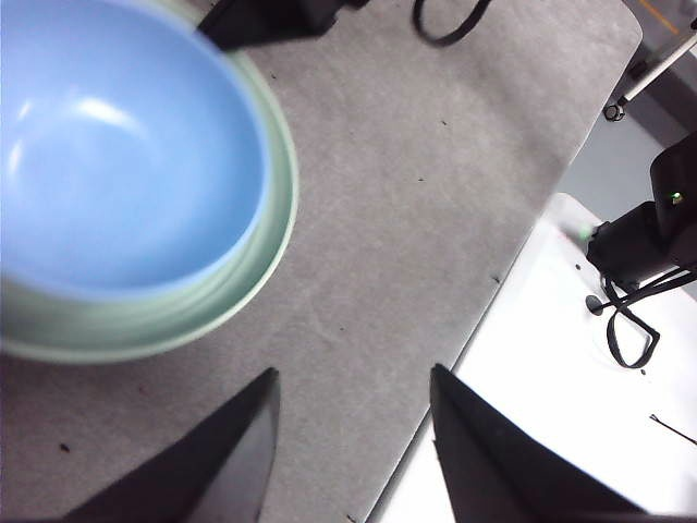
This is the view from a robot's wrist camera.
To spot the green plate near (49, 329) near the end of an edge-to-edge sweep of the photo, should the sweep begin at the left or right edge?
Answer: right
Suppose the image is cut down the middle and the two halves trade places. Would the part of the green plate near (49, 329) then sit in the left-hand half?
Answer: no
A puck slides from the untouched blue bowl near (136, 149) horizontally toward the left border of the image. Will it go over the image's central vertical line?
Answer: no
